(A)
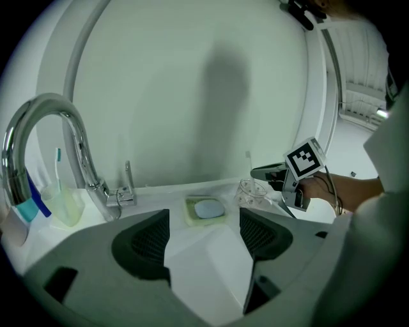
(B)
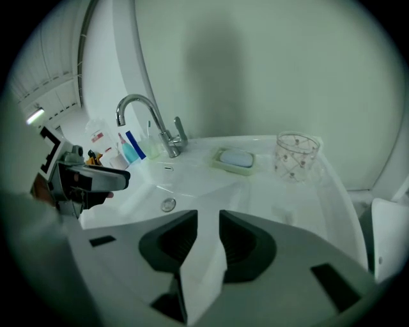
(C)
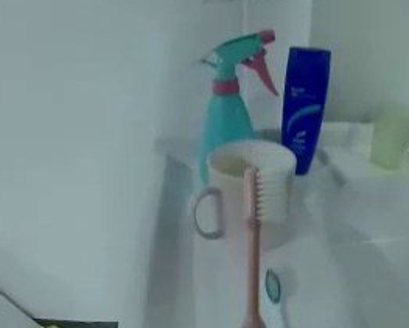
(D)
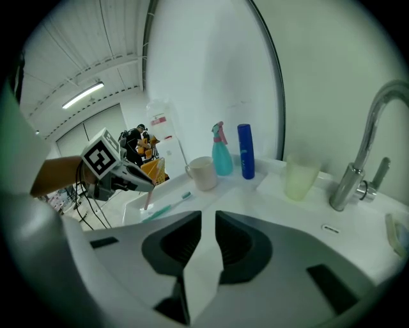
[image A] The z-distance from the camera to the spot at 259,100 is 405 millimetres.
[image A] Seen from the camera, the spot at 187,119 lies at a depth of 331 millimetres.
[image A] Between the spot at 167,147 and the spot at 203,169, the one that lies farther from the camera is the spot at 203,169.
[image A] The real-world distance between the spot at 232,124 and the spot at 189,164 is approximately 261 millimetres.
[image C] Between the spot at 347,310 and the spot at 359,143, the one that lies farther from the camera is the spot at 359,143.
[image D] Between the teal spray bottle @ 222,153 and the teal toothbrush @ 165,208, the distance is 267 millimetres.
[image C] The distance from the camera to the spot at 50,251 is 575 millimetres.
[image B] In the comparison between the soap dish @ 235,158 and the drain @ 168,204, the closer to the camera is the soap dish.
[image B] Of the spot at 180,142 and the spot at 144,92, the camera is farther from the spot at 144,92.
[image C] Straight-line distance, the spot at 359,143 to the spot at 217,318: 380 millimetres.
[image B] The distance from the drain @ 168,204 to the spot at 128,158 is 428 millimetres.
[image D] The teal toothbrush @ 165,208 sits 272 millimetres from the camera.
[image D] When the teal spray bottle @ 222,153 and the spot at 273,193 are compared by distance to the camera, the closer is the spot at 273,193.
